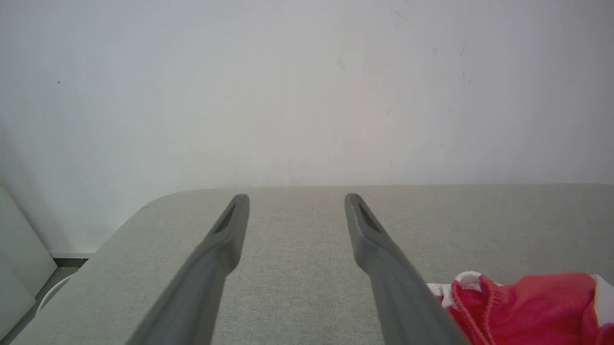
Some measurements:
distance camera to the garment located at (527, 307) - 17.9 cm
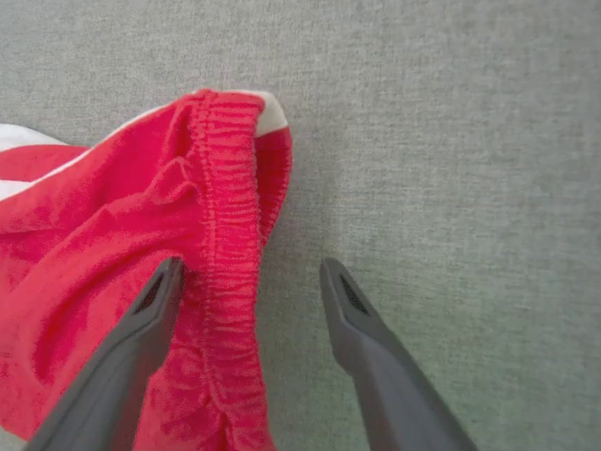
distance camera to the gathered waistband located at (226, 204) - 10.1 cm
